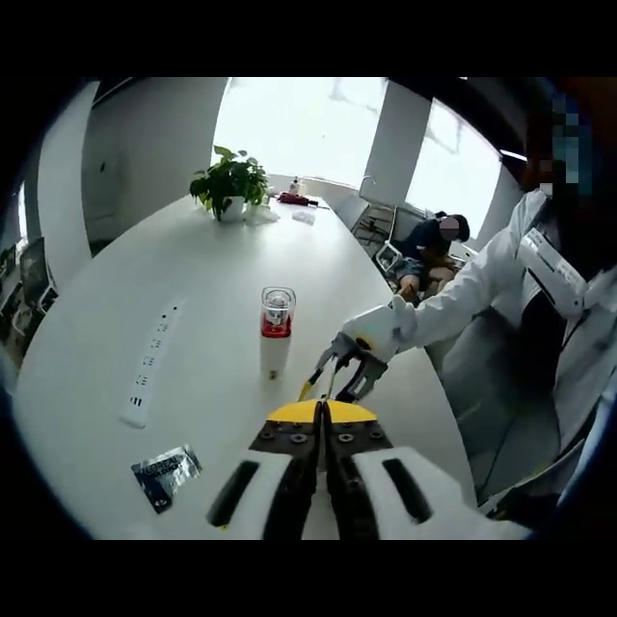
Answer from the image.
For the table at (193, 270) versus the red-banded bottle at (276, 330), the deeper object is the table.
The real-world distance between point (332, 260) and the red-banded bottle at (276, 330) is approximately 50.6 centimetres.
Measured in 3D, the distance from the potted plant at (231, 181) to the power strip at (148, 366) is 74.4 centimetres.
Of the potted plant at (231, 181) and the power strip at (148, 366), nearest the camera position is the power strip.
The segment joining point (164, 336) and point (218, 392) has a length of 16.9 centimetres.
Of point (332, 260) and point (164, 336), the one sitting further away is point (332, 260).
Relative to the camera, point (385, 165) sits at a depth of 189.3 centimetres.
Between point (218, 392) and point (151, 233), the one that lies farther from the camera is point (151, 233).
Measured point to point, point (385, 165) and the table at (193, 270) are 246.0 centimetres apart.
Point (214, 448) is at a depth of 20.8 centimetres.
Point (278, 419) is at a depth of 9.0 centimetres.
